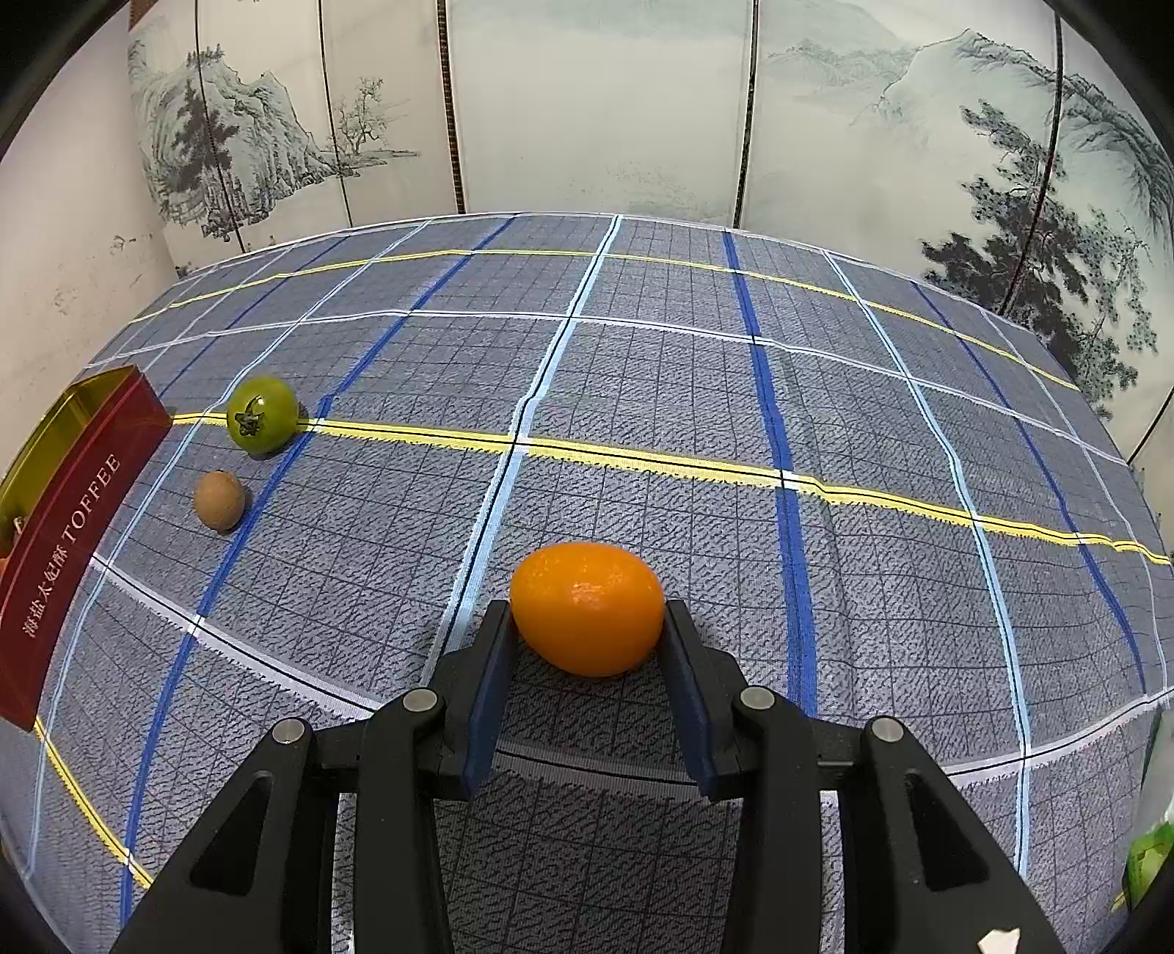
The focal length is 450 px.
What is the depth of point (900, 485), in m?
0.16
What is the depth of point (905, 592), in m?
0.13
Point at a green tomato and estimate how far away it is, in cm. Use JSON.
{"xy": [263, 413], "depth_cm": 15.8}
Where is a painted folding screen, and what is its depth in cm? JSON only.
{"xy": [588, 111], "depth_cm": 52.1}
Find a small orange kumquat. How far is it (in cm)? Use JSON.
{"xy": [588, 610], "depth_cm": 9.9}
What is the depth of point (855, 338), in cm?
23.9
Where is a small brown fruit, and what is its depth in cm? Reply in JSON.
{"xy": [219, 500], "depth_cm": 13.8}
